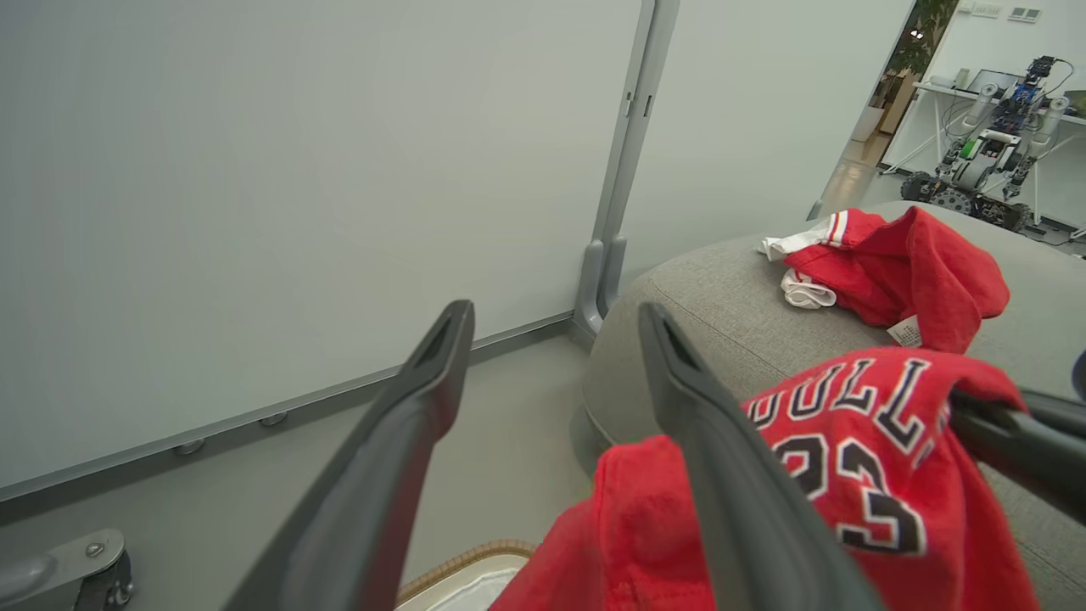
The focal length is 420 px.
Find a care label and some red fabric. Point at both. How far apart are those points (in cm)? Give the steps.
Care label: pixel (903, 332), depth ≈ 36.5 cm
Red fabric: pixel (903, 270), depth ≈ 38.3 cm
Difference in the image plane ≈ 5.9 cm
Depth difference = 38.3 - 36.5 = 1.8 cm
Total distance = √(difference in the image plane² + depth difference²) = √(5.9² + 1.8²) = 6.2 cm
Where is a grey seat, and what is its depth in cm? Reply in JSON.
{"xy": [759, 338], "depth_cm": 41.0}
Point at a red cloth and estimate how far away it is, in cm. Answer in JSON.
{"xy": [853, 417], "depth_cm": 10.0}
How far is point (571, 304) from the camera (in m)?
0.85
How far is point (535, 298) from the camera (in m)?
0.77
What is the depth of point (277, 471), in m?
0.56
